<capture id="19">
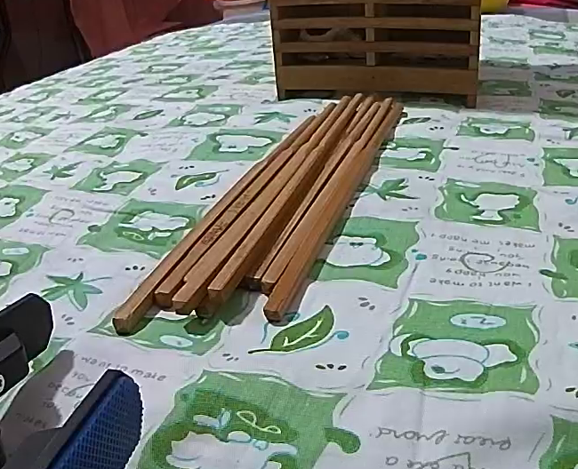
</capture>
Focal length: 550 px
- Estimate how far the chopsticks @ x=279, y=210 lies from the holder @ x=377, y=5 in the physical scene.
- around 19.1cm
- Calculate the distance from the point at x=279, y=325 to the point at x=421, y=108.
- around 21.4cm
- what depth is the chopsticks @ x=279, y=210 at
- around 21.3cm
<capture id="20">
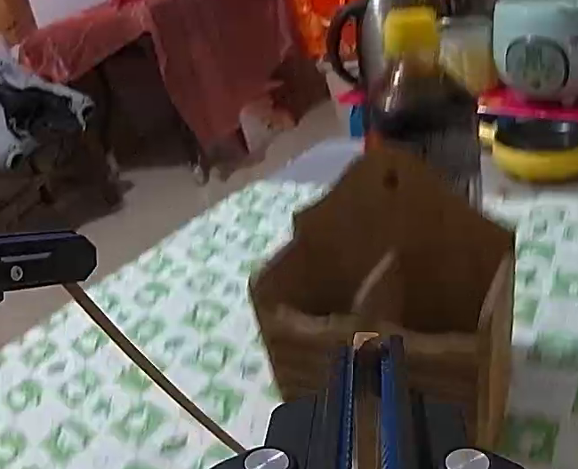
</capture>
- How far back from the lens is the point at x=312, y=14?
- around 209.9cm
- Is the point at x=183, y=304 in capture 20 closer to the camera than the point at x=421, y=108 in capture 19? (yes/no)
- no
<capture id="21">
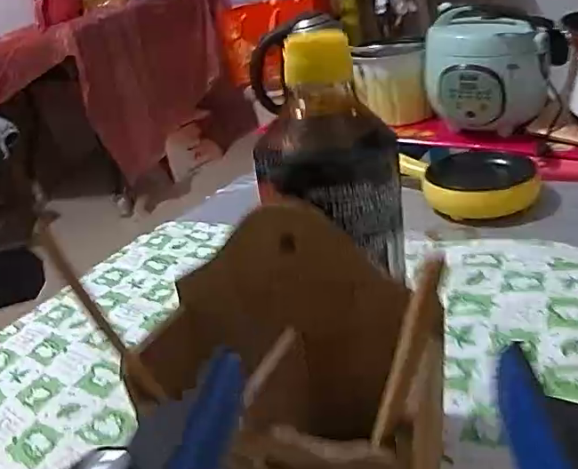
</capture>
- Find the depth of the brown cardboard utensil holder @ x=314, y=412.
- around 27.9cm
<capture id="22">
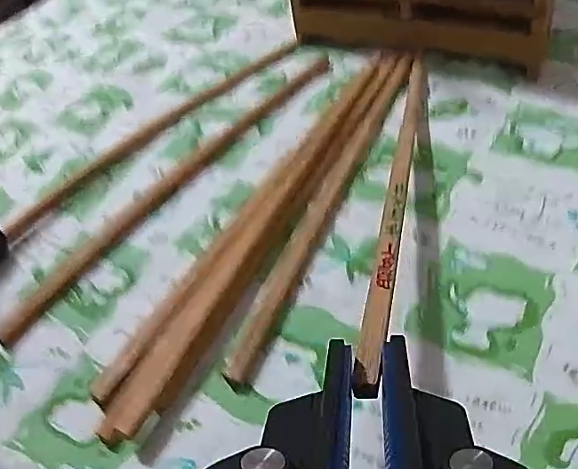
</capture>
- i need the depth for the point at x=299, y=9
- around 29.0cm
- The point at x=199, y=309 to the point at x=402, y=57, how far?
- around 17.6cm
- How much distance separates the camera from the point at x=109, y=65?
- around 33.5cm
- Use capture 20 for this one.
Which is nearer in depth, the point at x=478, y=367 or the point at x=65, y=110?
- the point at x=478, y=367
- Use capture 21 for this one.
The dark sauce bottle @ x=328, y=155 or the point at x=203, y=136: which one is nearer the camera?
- the dark sauce bottle @ x=328, y=155
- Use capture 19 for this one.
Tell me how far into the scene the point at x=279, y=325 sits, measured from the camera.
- around 16.7cm
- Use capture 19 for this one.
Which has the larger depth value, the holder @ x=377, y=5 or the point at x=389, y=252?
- the holder @ x=377, y=5
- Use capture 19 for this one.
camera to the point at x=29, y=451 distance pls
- around 8.1cm
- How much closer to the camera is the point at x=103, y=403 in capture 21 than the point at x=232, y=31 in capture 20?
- 152.1cm
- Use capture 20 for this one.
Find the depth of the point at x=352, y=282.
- around 34.8cm
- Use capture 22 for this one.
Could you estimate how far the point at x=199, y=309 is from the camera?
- around 17.4cm
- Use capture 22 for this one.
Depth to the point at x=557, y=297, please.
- around 15.8cm
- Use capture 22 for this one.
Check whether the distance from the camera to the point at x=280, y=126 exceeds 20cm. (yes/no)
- yes
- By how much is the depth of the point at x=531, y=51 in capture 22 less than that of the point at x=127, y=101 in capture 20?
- 214.9cm
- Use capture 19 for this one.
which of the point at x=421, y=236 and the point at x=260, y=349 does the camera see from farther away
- the point at x=421, y=236
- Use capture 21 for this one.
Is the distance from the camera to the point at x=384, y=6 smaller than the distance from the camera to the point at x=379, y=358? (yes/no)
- no
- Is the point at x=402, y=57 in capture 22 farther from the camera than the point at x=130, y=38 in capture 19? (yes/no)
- no
